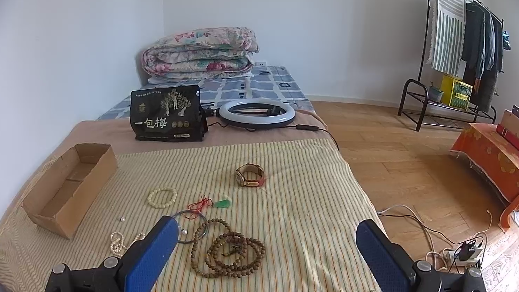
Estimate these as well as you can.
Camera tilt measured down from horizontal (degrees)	30
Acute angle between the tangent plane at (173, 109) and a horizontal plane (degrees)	71
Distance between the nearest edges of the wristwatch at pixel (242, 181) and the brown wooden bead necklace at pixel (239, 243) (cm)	10.7
